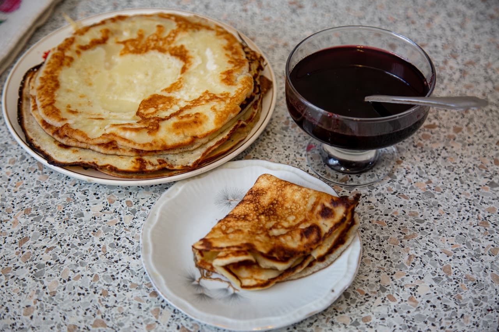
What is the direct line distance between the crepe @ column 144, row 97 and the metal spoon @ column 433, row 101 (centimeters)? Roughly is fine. About 25 centimetres
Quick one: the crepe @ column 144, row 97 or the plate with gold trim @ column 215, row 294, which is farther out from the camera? The crepe
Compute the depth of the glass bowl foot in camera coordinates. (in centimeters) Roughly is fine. About 54 centimetres
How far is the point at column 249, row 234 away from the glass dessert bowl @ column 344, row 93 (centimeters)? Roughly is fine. About 14 centimetres
